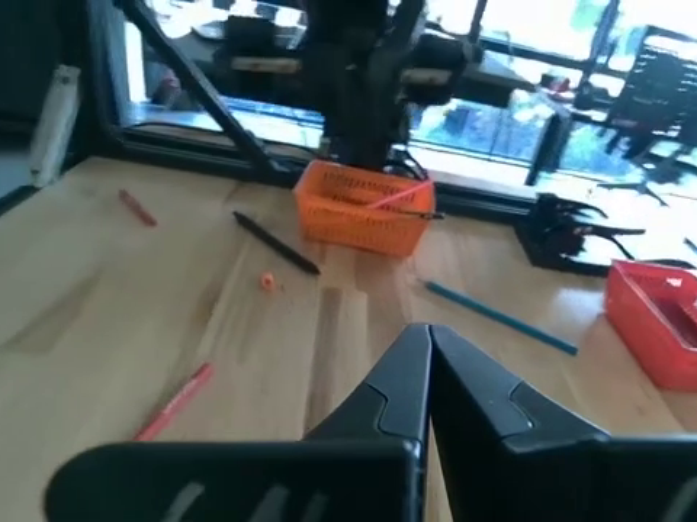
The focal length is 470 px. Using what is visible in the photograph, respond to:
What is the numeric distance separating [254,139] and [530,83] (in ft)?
2.133

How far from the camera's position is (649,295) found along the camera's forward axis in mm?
502

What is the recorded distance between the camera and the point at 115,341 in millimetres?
355

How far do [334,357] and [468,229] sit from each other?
32.3 centimetres

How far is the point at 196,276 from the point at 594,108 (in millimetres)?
2249

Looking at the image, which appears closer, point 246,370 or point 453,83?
point 246,370

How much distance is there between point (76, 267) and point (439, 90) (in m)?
0.350

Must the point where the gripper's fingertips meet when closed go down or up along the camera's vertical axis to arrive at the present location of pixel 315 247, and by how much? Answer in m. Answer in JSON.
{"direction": "up", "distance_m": 0.034}

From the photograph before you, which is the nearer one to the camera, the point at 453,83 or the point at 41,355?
the point at 41,355

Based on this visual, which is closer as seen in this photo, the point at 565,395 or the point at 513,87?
the point at 565,395

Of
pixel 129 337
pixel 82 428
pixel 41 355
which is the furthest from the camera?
pixel 129 337

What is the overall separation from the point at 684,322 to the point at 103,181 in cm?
66.9

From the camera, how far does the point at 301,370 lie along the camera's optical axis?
0.358 metres

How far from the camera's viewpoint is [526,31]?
3.111 m

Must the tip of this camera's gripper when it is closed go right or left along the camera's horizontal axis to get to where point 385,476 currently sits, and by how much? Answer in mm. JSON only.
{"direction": "left", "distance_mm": 17}

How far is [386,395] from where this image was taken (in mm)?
70

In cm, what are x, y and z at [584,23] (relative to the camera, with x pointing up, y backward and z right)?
(161.3, -305.7, 160.2)

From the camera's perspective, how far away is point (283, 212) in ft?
1.880

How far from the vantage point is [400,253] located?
52.1cm

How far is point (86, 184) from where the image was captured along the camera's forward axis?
0.551 metres

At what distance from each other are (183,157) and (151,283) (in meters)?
0.260

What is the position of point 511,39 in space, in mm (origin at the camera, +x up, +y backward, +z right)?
(1522, -3144, 1125)

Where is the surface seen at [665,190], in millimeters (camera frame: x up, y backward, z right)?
(511, -3215, 2297)

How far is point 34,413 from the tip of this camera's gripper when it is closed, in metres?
0.288

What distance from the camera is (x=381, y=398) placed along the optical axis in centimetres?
6.9

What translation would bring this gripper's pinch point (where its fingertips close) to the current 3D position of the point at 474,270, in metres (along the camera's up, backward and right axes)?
(0.008, -0.420, 0.124)

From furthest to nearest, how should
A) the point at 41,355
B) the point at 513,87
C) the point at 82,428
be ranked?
the point at 513,87 → the point at 41,355 → the point at 82,428
